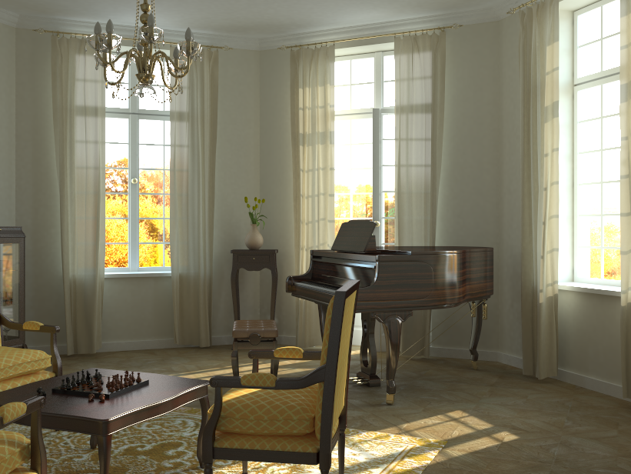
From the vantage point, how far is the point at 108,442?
3.12m

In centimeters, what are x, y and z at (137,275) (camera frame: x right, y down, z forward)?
(-199, 43, 761)

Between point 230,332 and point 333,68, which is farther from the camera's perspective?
point 230,332

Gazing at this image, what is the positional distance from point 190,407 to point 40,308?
2983mm

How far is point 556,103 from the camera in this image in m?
5.92

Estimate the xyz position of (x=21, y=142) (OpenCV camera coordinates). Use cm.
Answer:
(-313, -100, 723)

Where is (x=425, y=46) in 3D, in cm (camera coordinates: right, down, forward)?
(115, -199, 713)

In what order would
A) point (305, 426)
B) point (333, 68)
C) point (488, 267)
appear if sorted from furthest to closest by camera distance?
point (333, 68), point (488, 267), point (305, 426)

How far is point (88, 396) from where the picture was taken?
3.44m

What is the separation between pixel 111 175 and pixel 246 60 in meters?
2.08

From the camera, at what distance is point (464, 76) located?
7.13 meters

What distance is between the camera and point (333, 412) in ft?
10.3

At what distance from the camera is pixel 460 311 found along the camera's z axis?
7.17 meters

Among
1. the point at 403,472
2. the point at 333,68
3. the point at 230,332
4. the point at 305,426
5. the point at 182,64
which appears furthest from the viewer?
the point at 230,332

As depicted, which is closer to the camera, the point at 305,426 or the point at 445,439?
the point at 305,426

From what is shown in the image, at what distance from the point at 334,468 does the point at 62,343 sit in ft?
14.9

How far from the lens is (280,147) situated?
316 inches

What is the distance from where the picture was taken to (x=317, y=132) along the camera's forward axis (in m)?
7.64

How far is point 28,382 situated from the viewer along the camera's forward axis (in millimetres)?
4299

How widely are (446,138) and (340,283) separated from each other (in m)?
2.30

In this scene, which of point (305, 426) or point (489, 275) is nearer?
point (305, 426)

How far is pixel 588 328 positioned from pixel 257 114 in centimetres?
441

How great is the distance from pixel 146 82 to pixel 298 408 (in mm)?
2133
